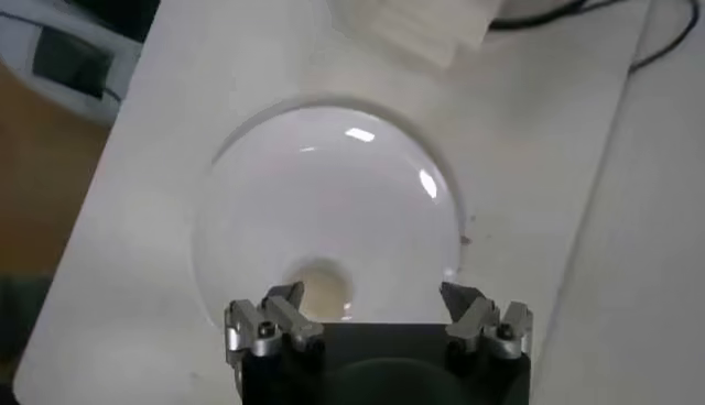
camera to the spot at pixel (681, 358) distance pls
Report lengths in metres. Close to 0.503 metres.
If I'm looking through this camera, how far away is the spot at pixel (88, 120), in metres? Looks like 1.079 metres.
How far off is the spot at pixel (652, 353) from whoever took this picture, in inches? Looks like 19.6 inches.
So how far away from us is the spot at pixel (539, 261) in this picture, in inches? Looks like 18.9 inches.
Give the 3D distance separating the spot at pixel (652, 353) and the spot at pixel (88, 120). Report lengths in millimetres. Estimated: 1428 millimetres.
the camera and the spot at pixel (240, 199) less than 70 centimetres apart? Yes
